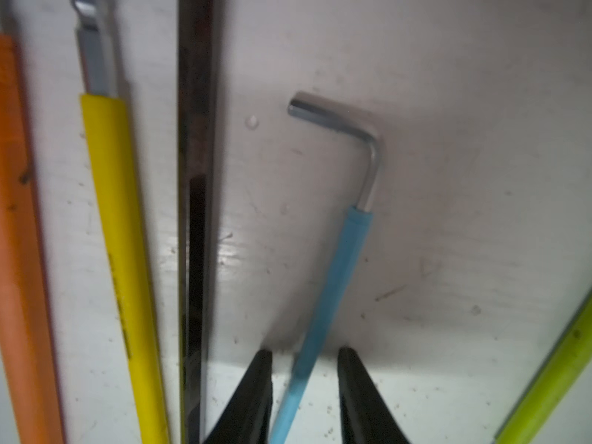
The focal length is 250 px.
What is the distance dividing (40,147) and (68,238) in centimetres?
2.5

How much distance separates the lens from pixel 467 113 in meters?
0.063

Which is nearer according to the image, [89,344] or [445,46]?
[445,46]

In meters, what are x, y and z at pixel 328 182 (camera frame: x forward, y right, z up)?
(0.070, 0.009, 0.010)

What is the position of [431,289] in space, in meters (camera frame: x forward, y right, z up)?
(0.081, 0.045, -0.021)

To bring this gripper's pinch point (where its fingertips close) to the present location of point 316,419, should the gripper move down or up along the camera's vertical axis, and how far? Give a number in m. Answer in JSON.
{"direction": "down", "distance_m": 0.027}

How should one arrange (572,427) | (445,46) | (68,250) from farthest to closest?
(572,427), (68,250), (445,46)

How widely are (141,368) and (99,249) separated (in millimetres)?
41

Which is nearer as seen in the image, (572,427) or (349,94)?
(349,94)

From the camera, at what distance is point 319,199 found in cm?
7.1

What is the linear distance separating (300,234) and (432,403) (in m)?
0.088

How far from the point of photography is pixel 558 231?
0.073 m

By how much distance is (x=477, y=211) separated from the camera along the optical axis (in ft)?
0.235

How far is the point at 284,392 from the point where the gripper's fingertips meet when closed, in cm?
1.4

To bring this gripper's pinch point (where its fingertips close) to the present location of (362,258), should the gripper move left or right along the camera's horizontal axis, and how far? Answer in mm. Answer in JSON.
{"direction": "right", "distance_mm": 18}

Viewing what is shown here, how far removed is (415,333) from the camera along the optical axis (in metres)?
0.088

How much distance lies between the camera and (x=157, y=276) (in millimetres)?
81

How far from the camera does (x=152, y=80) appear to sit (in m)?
0.062

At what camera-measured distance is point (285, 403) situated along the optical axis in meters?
0.098

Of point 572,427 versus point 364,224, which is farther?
point 572,427

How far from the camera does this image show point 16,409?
0.298 feet

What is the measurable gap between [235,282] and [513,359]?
0.346ft

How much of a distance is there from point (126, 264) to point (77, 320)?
0.119ft

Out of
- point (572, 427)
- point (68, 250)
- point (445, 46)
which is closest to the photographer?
point (445, 46)

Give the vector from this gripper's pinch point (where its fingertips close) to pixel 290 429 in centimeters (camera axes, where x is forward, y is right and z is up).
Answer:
(1.0, -0.5, -3.2)

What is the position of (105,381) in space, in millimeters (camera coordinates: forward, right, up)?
(97, -73, -57)
